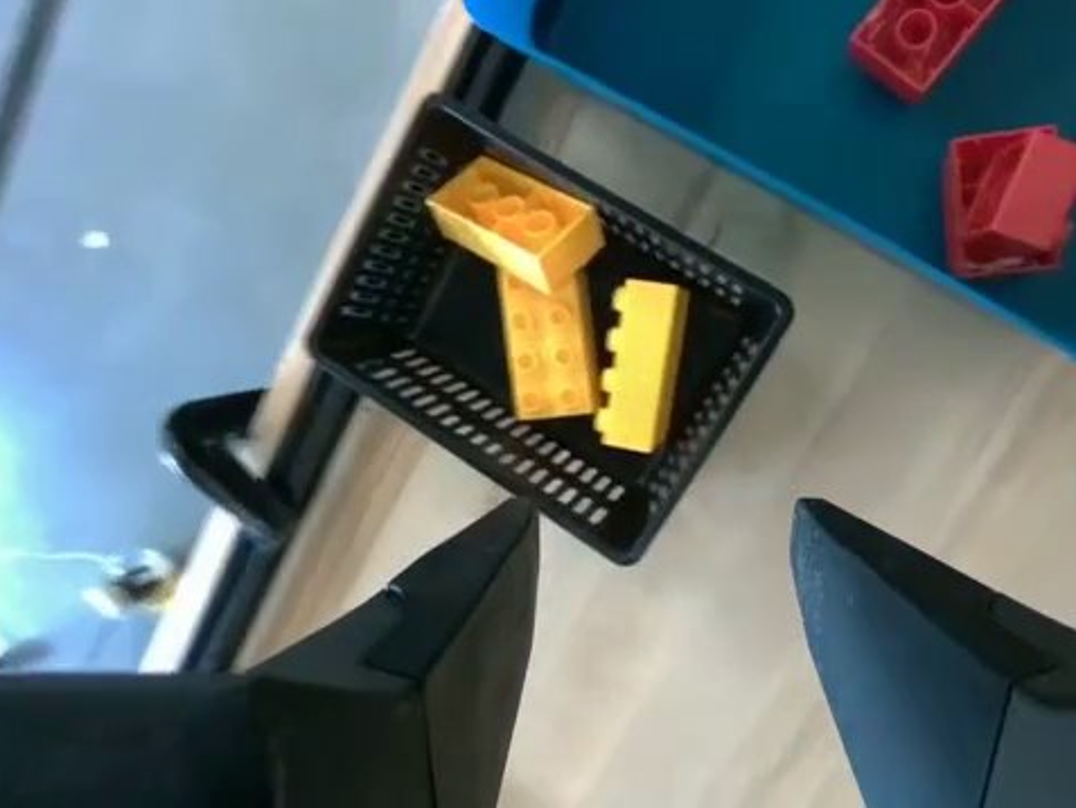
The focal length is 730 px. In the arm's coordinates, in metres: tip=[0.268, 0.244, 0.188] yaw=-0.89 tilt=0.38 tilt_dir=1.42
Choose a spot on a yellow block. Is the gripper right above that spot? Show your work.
Yellow block: pixel (508, 217)
Going straight down, the gripper lands at: (763, 419)
Error right in the image ≈ -0.094 m
Error up in the image ≈ 0.080 m
Image right, in the arm's axes = (cos(yaw), sin(yaw)) = (cos(-0.89), sin(-0.89)) = (0.629, -0.777)
Image up, in the arm's axes = (-sin(yaw), cos(yaw)) = (0.777, 0.629)
Move = error right × image right + error up × image up = -0.094 × (0.629, -0.777) + 0.080 × (0.777, 0.629) = (0.003, 0.123) m
Goal = tip + move = (0.268, 0.244) + (0.003, 0.123) = (0.271, 0.367) m
Distance to move = √(0.003² + 0.123²) = 0.123 m
Lined up (within 0.02 m)? 0.123 ≥ 0.02, so no
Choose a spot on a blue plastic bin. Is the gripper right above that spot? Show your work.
Blue plastic bin: pixel (725, 64)
Going straight down, the gripper lands at: (763, 419)
Error right in the image ≈ -0.016 m
Error up in the image ≈ 0.143 m
Image right, in the arm's axes = (cos(yaw), sin(yaw)) = (cos(-0.89), sin(-0.89)) = (0.629, -0.777)
Image up, in the arm's axes = (-sin(yaw), cos(yaw)) = (0.777, 0.629)
Move = error right × image right + error up × image up = -0.016 × (0.629, -0.777) + 0.143 × (0.777, 0.629) = (0.101, 0.102) m
Goal = tip + move = (0.268, 0.244) + (0.101, 0.102) = (0.369, 0.346) m
Distance to move = √(0.101² + 0.102²) = 0.144 m
Lined up (within 0.02 m)? 0.144 ≥ 0.02, so no
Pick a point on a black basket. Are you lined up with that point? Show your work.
Black basket: pixel (409, 326)
Going straight down, the gripper lands at: (763, 419)
Error right in the image ≈ -0.154 m
Error up in the image ≈ 0.041 m
Image right, in the arm's axes = (cos(yaw), sin(yaw)) = (cos(-0.89), sin(-0.89)) = (0.629, -0.777)
Image up, in the arm's axes = (-sin(yaw), cos(yaw)) = (0.777, 0.629)
Move = error right × image right + error up × image up = -0.154 × (0.629, -0.777) + 0.041 × (0.777, 0.629) = (-0.065, 0.145) m
Goal = tip + move = (0.268, 0.244) + (-0.065, 0.145) = (0.203, 0.389) m
Distance to move = √((-0.065)² + 0.145²) = 0.159 m
Lined up (within 0.02 m)? 0.159 ≥ 0.02, so no
